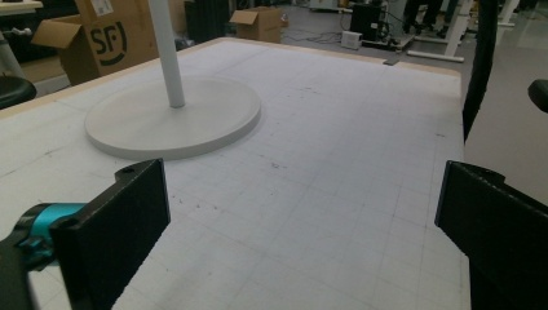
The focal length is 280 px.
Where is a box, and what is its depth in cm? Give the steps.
Position in the image: (256, 21)
Edges: (237, 24), (279, 24)
Apparent size = 279 − 237 = 42 px
True size ≈ 45.7 cm
Depth = focal length × true size ÷ apparent size = 280 × 45.7 ÷ 42 = 304.7 cm
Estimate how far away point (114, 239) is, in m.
0.07
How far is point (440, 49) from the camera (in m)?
3.04
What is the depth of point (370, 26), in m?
2.98
